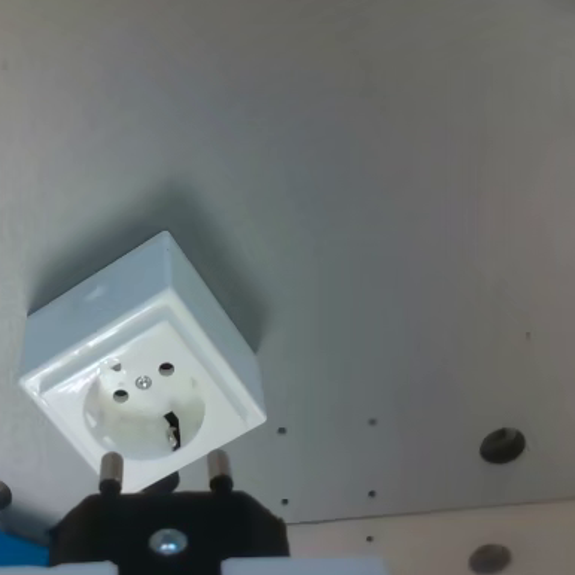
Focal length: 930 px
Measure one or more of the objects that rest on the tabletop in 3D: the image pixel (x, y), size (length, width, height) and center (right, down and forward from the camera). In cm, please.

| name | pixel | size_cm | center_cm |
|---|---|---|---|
| white power socket | [139, 361] | [6.1, 6.0, 5.0] | [-4.8, 2.4, 31.5] |

